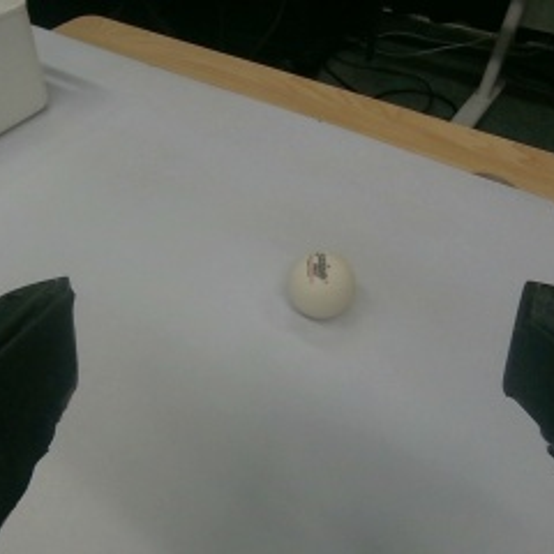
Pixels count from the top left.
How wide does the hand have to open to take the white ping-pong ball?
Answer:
~3.6 cm
